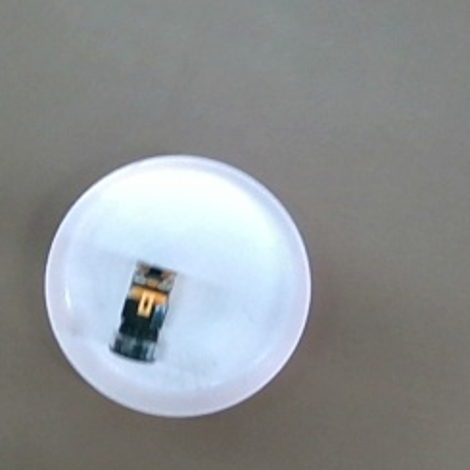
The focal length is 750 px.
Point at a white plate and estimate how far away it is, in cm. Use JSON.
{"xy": [185, 213], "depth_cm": 52.0}
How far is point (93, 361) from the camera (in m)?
0.540
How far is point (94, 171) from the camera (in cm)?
52.4
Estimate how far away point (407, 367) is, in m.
0.539
